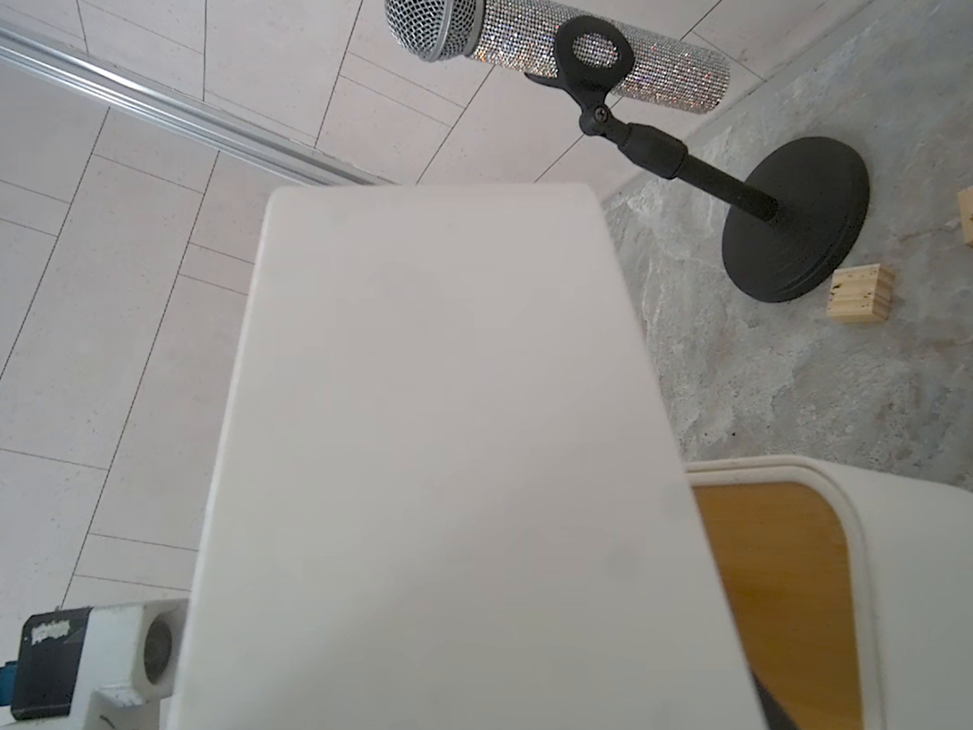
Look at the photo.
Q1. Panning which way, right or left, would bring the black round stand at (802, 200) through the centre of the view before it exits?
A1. right

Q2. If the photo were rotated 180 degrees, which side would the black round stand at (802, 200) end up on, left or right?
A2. left

